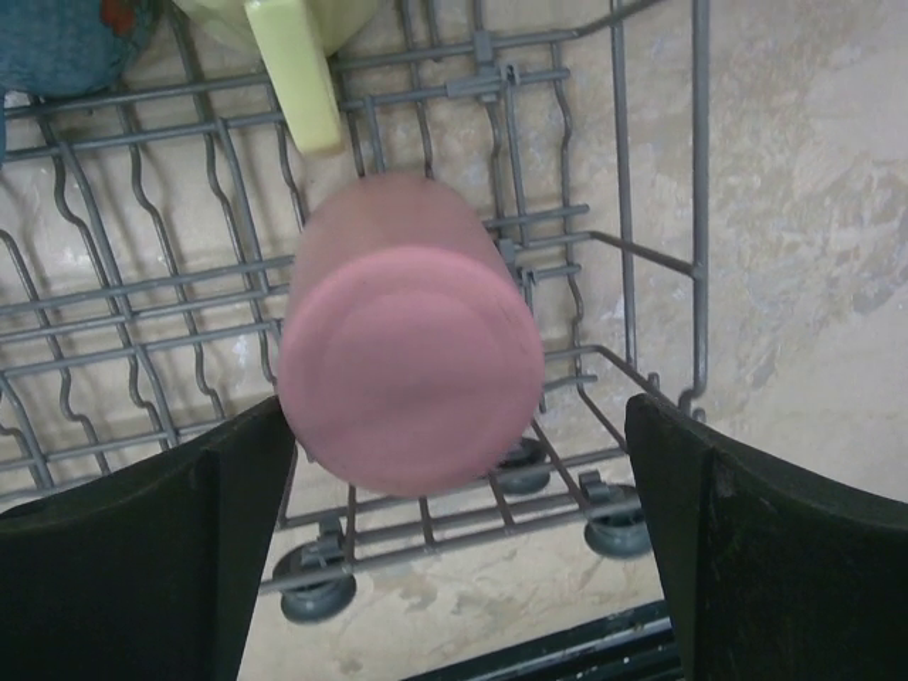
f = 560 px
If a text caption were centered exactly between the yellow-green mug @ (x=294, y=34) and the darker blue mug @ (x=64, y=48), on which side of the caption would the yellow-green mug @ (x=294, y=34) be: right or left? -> right
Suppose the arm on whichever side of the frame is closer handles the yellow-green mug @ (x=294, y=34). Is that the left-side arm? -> yes
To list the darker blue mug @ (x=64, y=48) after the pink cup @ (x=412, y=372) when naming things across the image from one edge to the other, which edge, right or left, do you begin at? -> right
